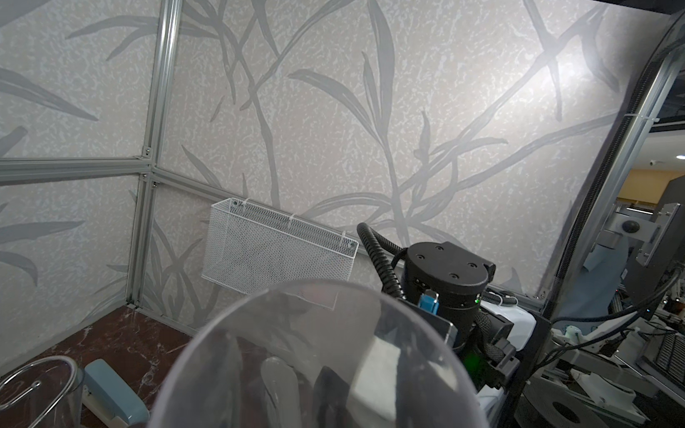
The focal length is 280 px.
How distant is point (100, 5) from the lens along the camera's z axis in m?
0.51

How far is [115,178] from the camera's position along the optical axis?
654mm

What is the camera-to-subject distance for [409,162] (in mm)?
662

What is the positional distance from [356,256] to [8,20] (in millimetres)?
743

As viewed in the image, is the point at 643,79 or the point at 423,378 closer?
the point at 423,378

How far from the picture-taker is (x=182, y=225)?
766 millimetres

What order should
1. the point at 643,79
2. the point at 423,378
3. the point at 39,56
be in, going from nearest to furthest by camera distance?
the point at 423,378 → the point at 39,56 → the point at 643,79

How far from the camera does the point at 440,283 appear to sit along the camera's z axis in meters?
0.21

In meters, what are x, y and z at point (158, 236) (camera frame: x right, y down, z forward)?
(-0.544, 0.062, 0.782)

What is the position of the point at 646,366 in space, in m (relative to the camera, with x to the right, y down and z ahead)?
(0.503, 0.236, 0.518)

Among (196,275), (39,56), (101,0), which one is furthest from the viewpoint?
(196,275)

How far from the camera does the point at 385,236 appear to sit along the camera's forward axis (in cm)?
70.0

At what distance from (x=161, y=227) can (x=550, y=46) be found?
1.02 m

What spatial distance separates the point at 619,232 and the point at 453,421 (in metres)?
0.75

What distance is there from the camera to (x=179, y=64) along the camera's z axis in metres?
0.69

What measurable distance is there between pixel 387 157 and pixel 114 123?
651 millimetres

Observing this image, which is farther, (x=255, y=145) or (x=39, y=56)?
(x=255, y=145)

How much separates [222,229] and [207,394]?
0.62 m

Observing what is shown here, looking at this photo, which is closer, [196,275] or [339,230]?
[339,230]

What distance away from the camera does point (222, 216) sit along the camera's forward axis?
25.00 inches

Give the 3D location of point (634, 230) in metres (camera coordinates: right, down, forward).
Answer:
(0.558, 0.029, 0.589)

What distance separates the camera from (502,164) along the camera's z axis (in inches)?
25.14

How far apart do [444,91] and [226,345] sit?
2.186 ft
